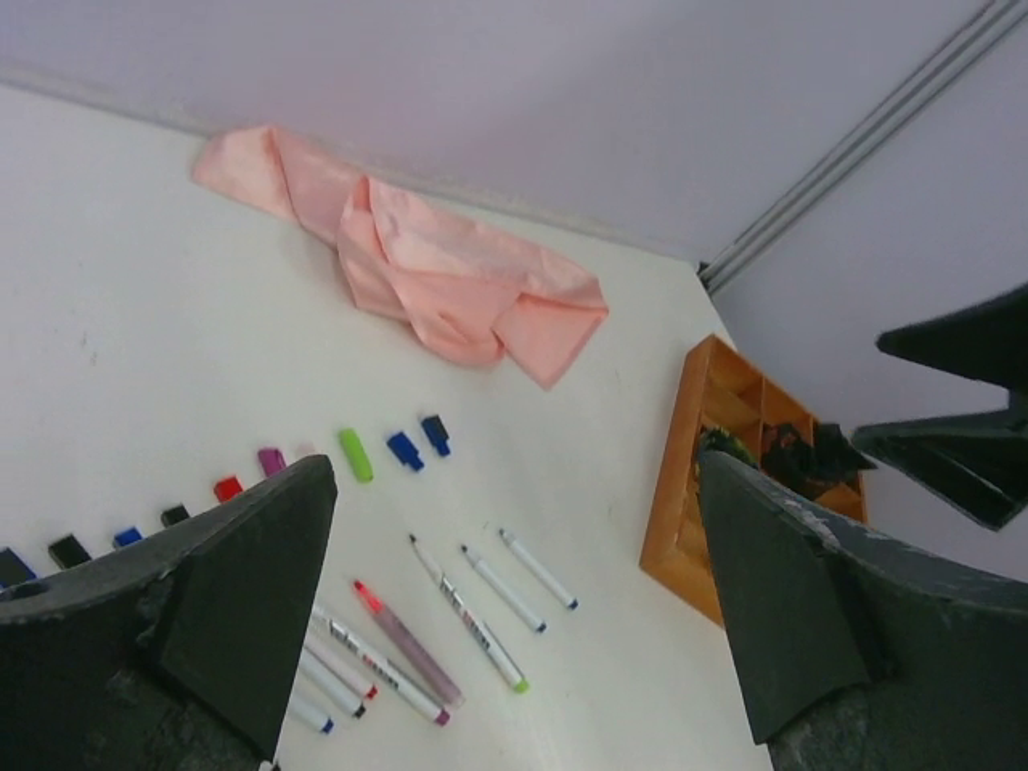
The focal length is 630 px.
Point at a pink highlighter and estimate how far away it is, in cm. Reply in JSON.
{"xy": [387, 619], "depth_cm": 40.7}
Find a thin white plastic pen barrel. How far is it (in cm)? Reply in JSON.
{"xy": [484, 635], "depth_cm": 43.8}
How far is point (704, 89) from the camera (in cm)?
70.3
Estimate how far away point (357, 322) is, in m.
0.54
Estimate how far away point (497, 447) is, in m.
0.55
